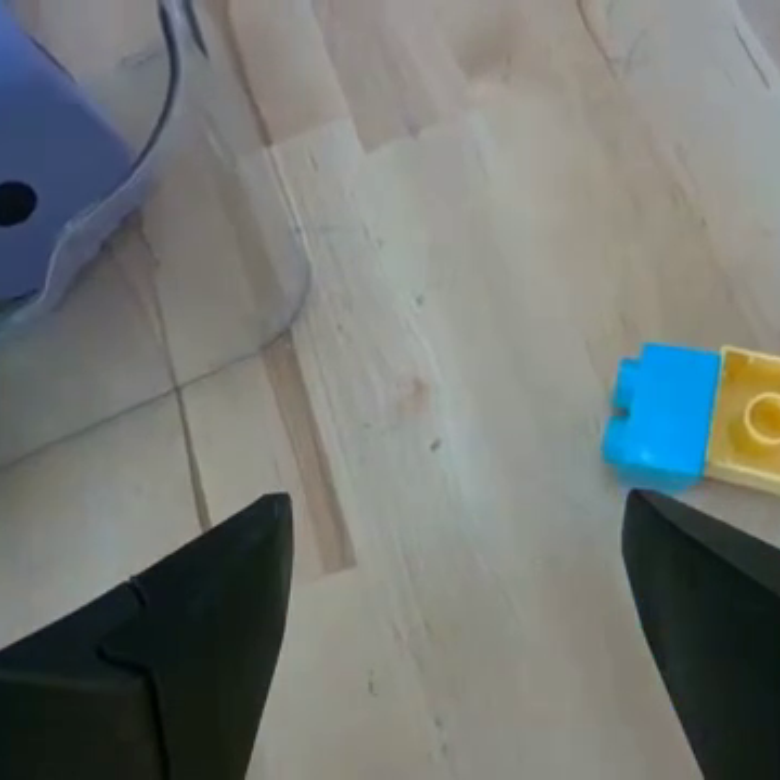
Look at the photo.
Is it true that the light blue block at 668,378 is anywhere but the right half of the image?

No

If the gripper must move away from the light blue block at 668,378, should it shift left or right in this view?

Left

Does a leftward nudge carry the yellow block at 778,397 away from the centre or toward the centre of the image?

Toward the centre

Should someone behind the camera, looking the same way, grab the yellow block at 778,397 with their left or right hand to avoid reaching across their body?

Right

